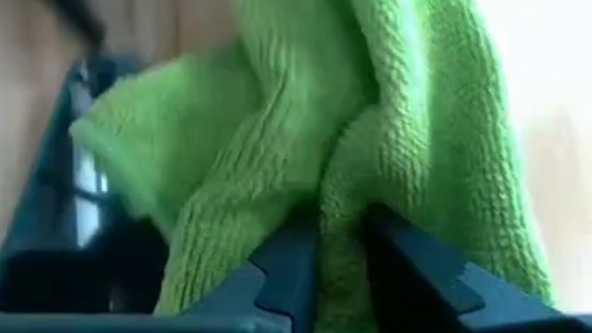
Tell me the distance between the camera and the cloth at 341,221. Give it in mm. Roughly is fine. 97
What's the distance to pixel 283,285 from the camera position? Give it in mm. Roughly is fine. 67
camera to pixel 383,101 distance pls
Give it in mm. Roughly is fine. 96
